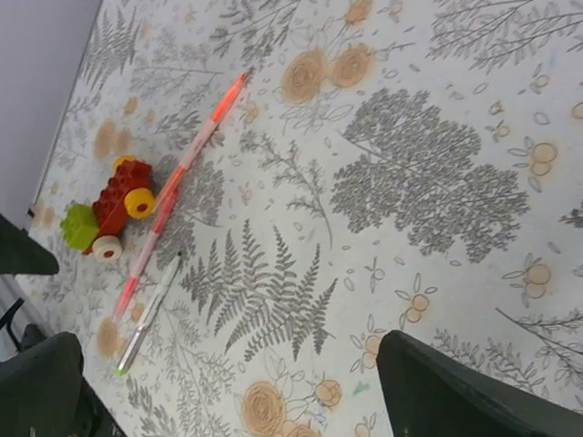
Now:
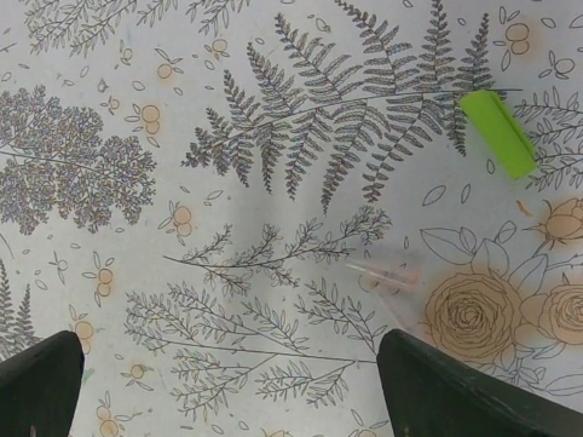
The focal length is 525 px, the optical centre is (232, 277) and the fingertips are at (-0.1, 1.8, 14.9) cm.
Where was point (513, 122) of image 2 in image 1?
out of view
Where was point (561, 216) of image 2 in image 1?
out of view
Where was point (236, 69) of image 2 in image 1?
out of view
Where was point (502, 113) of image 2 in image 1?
out of view
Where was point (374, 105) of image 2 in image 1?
out of view
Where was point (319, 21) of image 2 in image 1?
out of view
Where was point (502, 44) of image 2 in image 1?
out of view
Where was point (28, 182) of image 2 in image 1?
[374, 182]
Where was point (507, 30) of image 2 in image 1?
out of view
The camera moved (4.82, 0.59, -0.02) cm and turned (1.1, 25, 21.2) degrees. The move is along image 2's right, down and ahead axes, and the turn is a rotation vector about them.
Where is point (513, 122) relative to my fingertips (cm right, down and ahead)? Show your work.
Match in image 1: out of view, so can't triangulate
Depth ~ 22.1 cm
Right of the camera ~ 12.0 cm
Down from the camera ~ -6.6 cm
From the fingertips = (right, down, depth) - fingertips = (12.0, -6.6, 22.1) - (-0.1, 1.8, 14.9) = (12.1, -8.4, 7.2) cm
Between the fingers? no
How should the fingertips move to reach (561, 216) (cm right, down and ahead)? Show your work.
Match in image 1: out of view, so can't triangulate
Depth ~ 22.1 cm
Right of the camera ~ 14.0 cm
Down from the camera ~ -2.6 cm
From the fingertips = (right, down, depth) - fingertips = (14.0, -2.6, 22.1) - (-0.1, 1.8, 14.9) = (14.1, -4.4, 7.2) cm
Between the fingers? no
